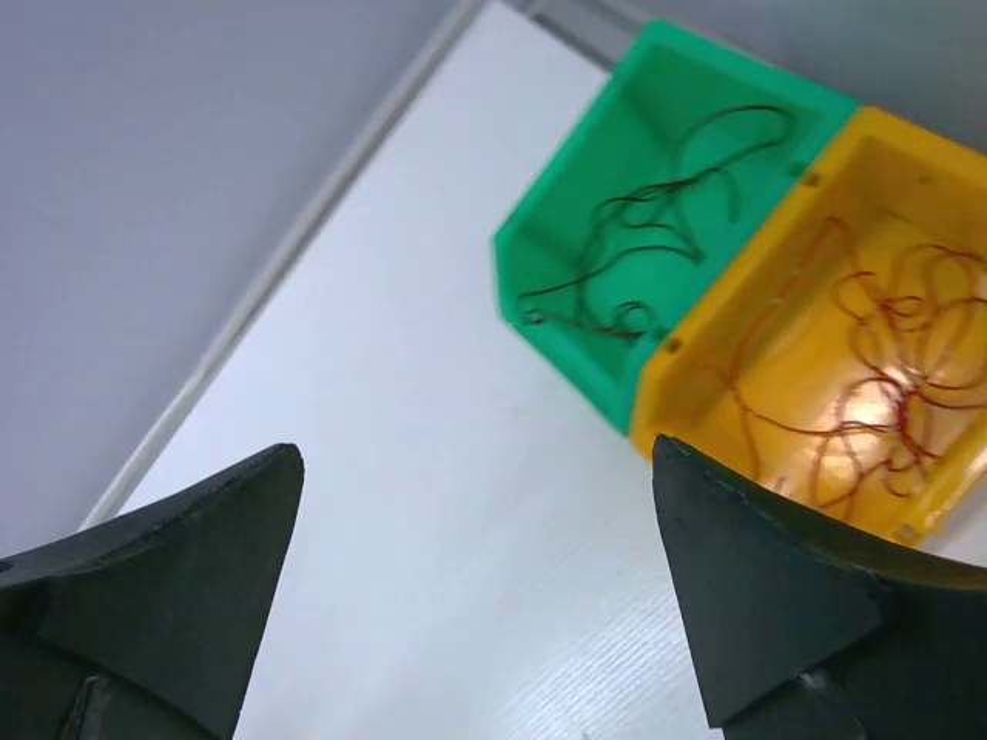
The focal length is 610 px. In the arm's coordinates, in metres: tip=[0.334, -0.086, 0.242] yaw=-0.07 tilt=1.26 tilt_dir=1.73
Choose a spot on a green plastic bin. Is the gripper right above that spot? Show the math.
Green plastic bin: pixel (602, 273)
Going straight down, the gripper lands at: (730, 512)
Offset right in the picture ≈ -0.057 m
Offset up in the picture ≈ 0.148 m
Picture right, in the arm's axes = (cos(yaw), sin(yaw)) = (cos(-0.07), sin(-0.07)) = (0.998, -0.070)
Picture up, in the arm's axes = (-sin(yaw), cos(yaw)) = (0.070, 0.998)
Move = offset right · picture right + offset up · picture up = -0.057 · (0.998, -0.070) + 0.148 · (0.070, 0.998) = (-0.047, 0.152) m
Target = tip + move = (0.334, -0.086) + (-0.047, 0.152) = (0.287, 0.066) m
Distance to move = √((-0.047)² + 0.152²) = 0.159 m
Lined up (within 0.02 m)? 0.159 ≥ 0.02, so no
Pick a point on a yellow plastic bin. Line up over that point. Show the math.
Yellow plastic bin: pixel (824, 370)
Going straight down, the gripper lands at: (730, 512)
Offset right in the picture ≈ 0.055 m
Offset up in the picture ≈ 0.065 m
Picture right, in the arm's axes = (cos(yaw), sin(yaw)) = (cos(-0.07), sin(-0.07)) = (0.998, -0.070)
Picture up, in the arm's axes = (-sin(yaw), cos(yaw)) = (0.070, 0.998)
Move = offset right · picture right + offset up · picture up = 0.055 · (0.998, -0.070) + 0.065 · (0.070, 0.998) = (0.059, 0.061) m
Target = tip + move = (0.334, -0.086) + (0.059, 0.061) = (0.393, -0.025) m
Distance to move = √(0.059² + 0.061²) = 0.085 m
Lined up before the move (within 0.02 m)? 0.085 ≥ 0.02, so no
